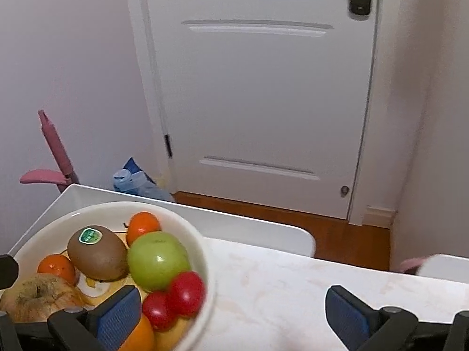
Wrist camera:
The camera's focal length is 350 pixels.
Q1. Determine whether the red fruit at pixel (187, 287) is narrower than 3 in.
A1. Yes

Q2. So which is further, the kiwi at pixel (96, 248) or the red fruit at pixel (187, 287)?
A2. The kiwi

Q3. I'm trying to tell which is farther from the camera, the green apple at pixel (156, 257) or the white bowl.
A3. The white bowl

